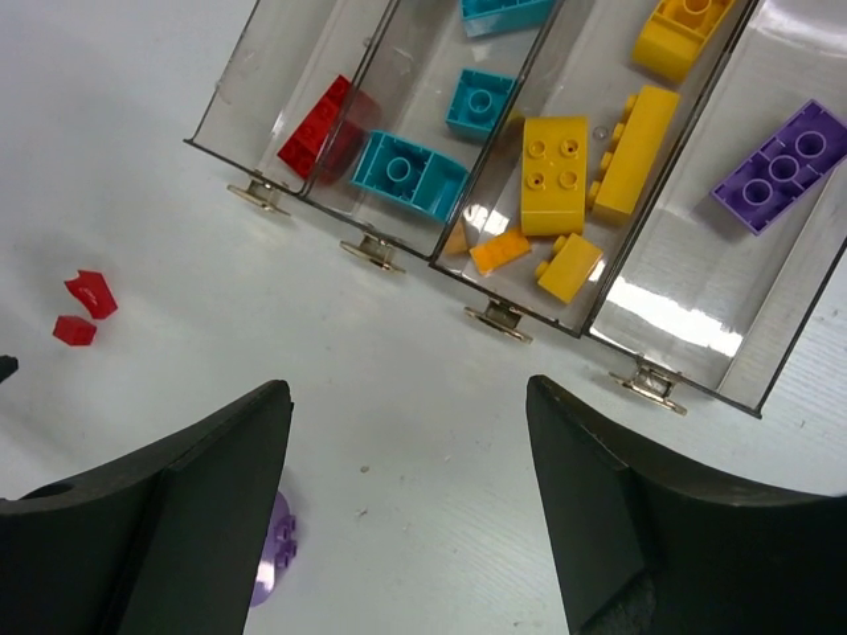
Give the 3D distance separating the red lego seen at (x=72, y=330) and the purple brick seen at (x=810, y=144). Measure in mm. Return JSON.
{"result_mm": 463}
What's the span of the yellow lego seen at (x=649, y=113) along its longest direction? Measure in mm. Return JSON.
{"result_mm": 68}
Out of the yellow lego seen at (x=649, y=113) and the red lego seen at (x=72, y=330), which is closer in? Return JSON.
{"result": "yellow lego"}
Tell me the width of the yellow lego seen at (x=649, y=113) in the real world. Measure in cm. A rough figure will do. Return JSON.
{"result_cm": 2}
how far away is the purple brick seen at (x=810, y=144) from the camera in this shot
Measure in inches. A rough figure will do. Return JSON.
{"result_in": 10}
